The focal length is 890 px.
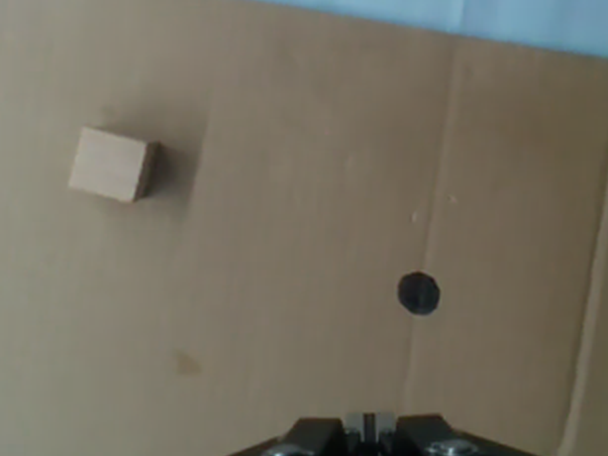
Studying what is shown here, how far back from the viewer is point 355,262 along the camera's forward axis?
451 millimetres

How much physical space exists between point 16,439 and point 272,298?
0.144m

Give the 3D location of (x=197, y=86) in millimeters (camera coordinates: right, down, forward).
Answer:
(-53, -70, 445)

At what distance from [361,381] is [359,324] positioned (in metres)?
0.029

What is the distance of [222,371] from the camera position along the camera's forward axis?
1.509 feet

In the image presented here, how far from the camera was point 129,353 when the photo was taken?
18.15 inches

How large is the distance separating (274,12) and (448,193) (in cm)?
12.5

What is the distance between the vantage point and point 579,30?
438mm

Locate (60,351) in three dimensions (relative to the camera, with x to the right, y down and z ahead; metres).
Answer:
(-0.120, 0.061, 0.462)

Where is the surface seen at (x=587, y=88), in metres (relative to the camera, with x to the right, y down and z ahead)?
(0.142, -0.070, 0.437)

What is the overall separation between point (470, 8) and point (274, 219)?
144 mm

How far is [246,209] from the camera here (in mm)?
450

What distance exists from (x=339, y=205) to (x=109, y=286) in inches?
4.75

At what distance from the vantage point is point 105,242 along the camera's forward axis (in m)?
0.455

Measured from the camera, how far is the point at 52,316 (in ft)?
1.511

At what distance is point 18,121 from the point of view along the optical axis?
1.476 ft

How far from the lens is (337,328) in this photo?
45.5cm
